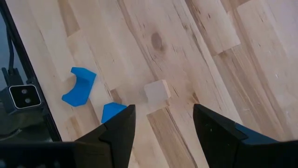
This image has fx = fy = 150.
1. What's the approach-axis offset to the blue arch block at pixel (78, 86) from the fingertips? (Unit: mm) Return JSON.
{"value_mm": 156}
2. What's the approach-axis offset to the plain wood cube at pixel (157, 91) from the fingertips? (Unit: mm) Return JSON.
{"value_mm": 105}
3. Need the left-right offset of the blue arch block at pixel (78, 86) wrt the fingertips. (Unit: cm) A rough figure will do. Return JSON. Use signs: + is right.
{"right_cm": -14}
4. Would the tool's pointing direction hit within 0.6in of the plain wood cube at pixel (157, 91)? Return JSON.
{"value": false}
